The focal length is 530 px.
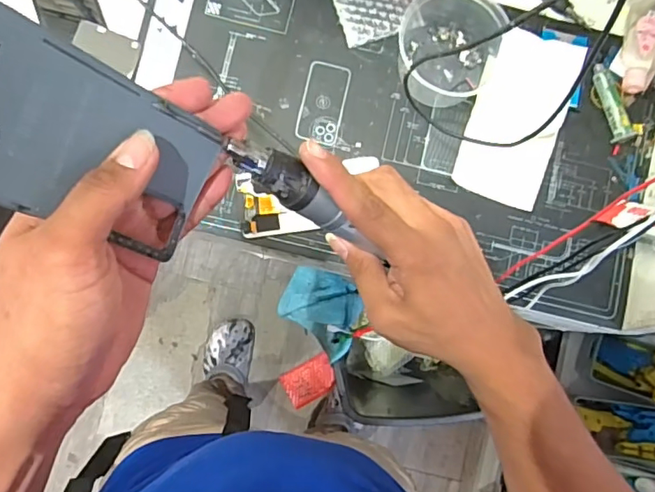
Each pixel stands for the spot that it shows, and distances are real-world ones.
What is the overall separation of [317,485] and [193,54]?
47.1cm

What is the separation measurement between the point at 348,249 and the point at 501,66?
1.239ft

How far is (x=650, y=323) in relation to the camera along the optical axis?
0.539 meters

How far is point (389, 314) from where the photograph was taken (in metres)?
0.321

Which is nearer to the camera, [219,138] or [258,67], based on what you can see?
[219,138]

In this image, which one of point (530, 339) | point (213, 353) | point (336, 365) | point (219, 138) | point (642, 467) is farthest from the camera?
point (213, 353)

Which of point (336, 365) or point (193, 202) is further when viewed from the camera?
point (336, 365)

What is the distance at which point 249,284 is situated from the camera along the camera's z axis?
4.360 ft

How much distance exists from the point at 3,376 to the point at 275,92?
0.443 meters

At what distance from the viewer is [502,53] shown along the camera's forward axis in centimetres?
60.8

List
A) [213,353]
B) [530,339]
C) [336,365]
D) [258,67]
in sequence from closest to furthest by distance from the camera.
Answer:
[530,339] → [258,67] → [336,365] → [213,353]

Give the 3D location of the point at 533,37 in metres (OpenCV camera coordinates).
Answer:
(0.240, -0.242, 0.621)

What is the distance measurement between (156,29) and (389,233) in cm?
43.0

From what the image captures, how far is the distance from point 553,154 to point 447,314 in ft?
1.219

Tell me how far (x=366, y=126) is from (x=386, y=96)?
0.040 meters

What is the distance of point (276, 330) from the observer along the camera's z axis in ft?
4.301

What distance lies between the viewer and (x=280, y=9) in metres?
0.603

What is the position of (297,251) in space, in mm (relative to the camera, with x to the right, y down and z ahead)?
(-33, 6, 581)

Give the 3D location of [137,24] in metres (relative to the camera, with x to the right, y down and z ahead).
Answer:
(-0.209, -0.243, 0.589)

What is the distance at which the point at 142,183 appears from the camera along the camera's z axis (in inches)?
9.37

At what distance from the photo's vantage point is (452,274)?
0.310 m

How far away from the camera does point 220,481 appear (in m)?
0.304
